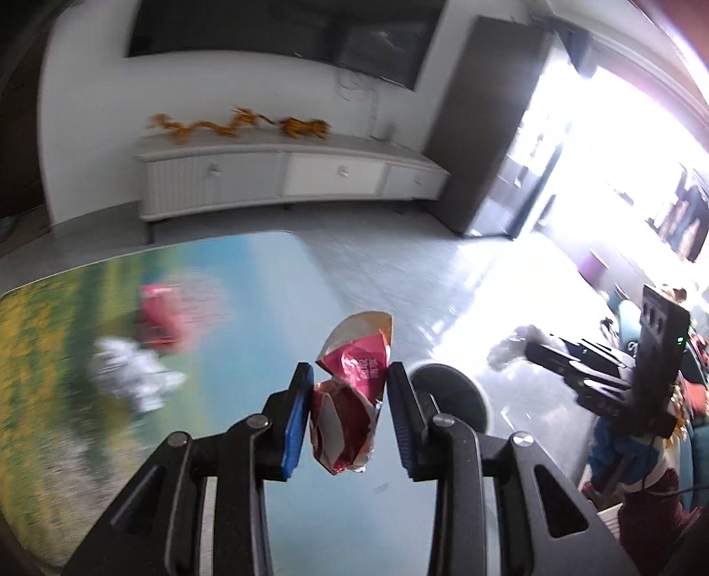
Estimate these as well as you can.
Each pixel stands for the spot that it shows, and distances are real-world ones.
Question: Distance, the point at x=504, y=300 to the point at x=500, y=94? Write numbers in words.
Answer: one hundred thirty-five centimetres

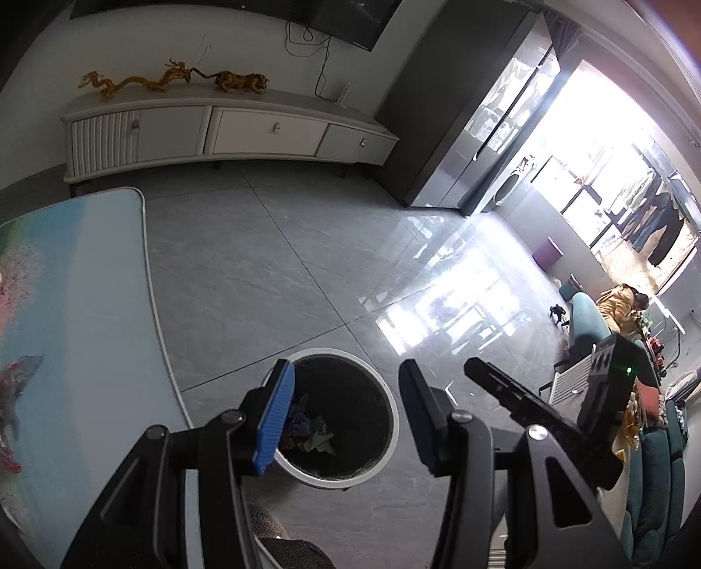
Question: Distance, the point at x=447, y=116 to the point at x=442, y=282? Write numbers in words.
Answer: one hundred two centimetres

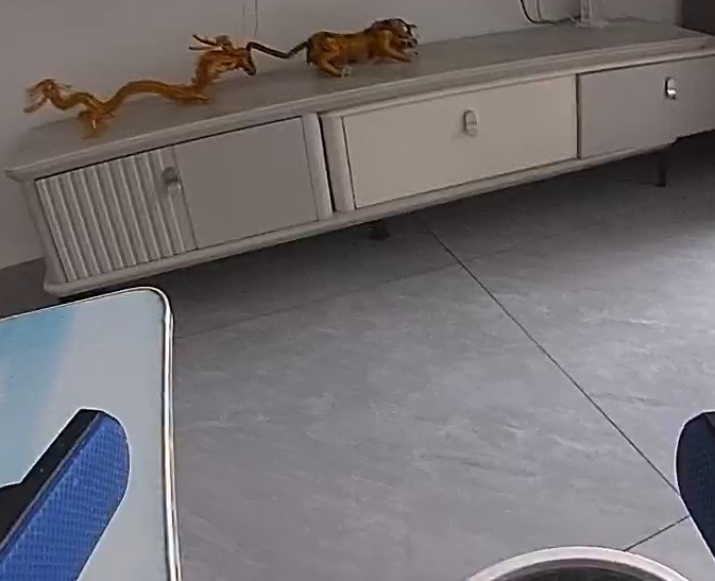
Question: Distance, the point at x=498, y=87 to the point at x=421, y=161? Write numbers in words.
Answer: twenty-four centimetres

